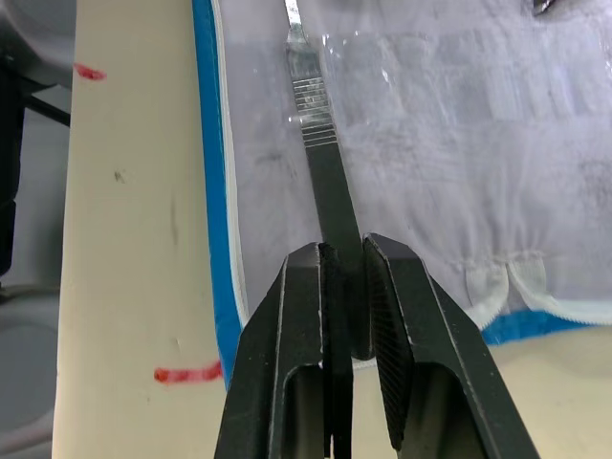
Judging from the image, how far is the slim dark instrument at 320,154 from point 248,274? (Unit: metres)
Around 0.044 metres
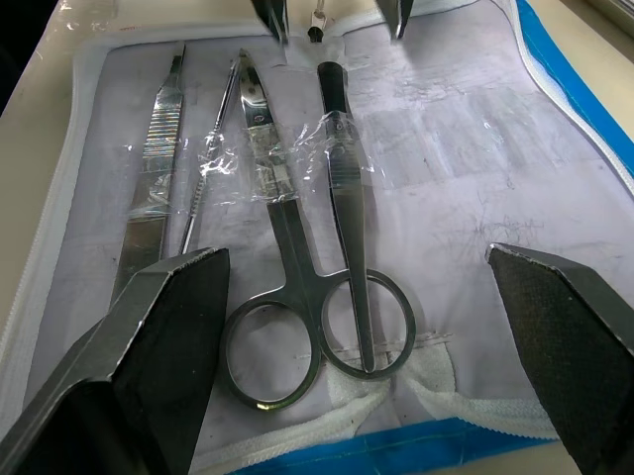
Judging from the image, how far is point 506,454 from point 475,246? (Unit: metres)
Around 0.050 metres
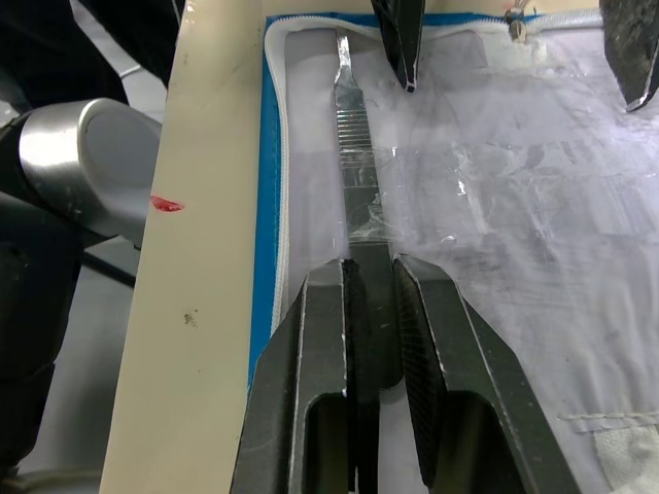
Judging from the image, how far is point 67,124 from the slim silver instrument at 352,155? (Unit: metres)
Around 0.211 metres
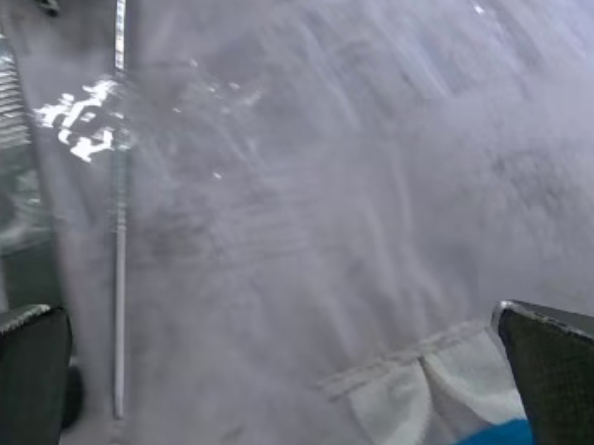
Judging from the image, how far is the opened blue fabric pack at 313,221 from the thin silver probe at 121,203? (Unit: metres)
Around 0.038 metres
